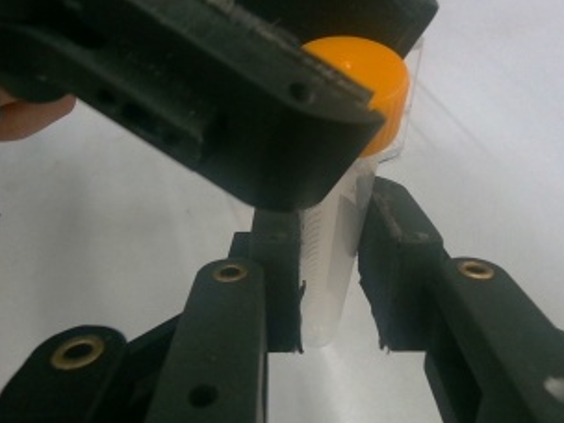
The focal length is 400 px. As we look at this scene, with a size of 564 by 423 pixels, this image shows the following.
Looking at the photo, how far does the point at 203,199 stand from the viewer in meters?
0.22

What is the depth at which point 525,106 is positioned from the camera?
0.785 ft

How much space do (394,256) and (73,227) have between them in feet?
0.64

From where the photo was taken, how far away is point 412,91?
255 mm

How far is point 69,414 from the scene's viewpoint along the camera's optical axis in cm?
4.9

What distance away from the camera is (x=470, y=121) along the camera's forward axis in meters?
0.24

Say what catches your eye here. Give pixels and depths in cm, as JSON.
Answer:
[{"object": "cap", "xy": [383, 76], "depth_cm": 5.9}]

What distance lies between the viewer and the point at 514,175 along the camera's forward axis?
21.0cm

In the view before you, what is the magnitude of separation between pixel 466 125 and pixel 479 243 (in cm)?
8.2

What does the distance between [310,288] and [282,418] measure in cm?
8.1

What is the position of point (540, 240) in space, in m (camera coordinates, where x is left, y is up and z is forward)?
(-0.123, -0.014, 0.186)

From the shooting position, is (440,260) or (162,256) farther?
(162,256)

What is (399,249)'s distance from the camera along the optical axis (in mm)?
73

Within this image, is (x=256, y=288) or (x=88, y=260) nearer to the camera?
(x=256, y=288)

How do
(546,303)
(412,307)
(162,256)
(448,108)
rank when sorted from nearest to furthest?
1. (412,307)
2. (546,303)
3. (162,256)
4. (448,108)

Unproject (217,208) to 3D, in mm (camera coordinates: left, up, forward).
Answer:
(34, 1, 217)

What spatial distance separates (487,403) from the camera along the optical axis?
0.05 meters

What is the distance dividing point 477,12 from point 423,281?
308mm
